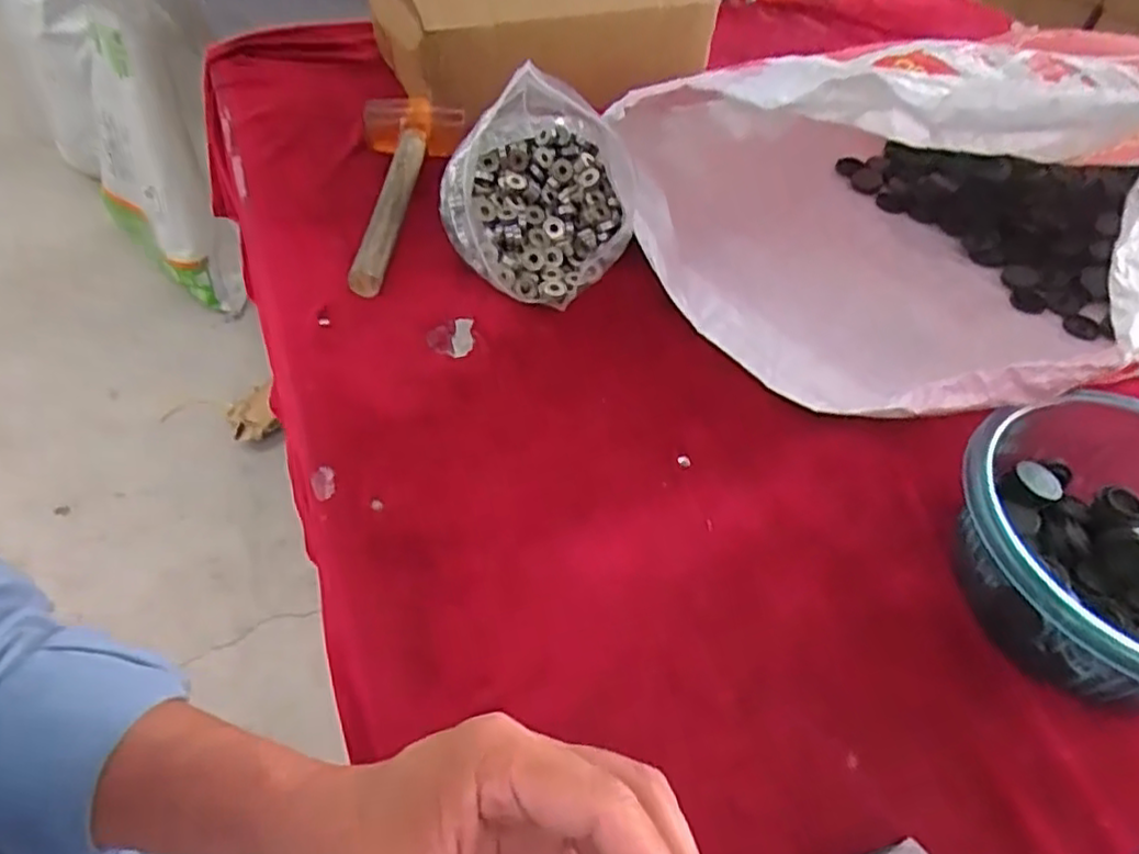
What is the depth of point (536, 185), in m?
0.58
